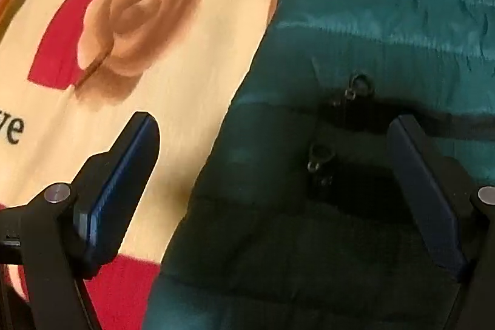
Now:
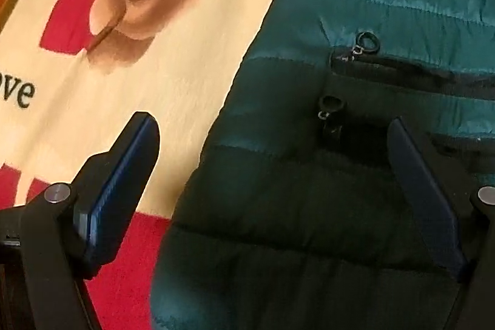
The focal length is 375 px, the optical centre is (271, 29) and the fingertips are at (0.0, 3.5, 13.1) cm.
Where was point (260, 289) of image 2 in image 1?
out of view
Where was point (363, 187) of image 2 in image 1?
[354, 239]
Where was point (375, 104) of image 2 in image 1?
[367, 153]
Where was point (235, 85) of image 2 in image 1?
[223, 130]
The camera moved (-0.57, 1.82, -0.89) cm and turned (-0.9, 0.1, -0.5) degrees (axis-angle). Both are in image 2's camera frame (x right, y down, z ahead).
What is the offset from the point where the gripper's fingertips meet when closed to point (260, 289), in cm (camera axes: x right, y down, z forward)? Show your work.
Match in image 1: out of view, so can't triangulate
Depth by eye ≈ 12.0 cm
Right of the camera ≈ -0.4 cm
Down from the camera ≈ 10.1 cm
From the fingertips = (right, down, depth) − fingertips = (-0.4, 10.1, 12.0) − (0.0, 3.5, 13.1) = (-0.4, 6.6, -1.1) cm
Between the fingers? no
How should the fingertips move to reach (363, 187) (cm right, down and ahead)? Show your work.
Match in image 1: (354, 239)
Lens distortion: too large to triangulate
Depth by eye ≈ 14.5 cm
Right of the camera ≈ 3.9 cm
Down from the camera ≈ 6.7 cm
From the fingertips = (right, down, depth) − fingertips = (3.9, 6.7, 14.5) − (0.0, 3.5, 13.1) = (3.9, 3.2, 1.4) cm
Between the fingers? no
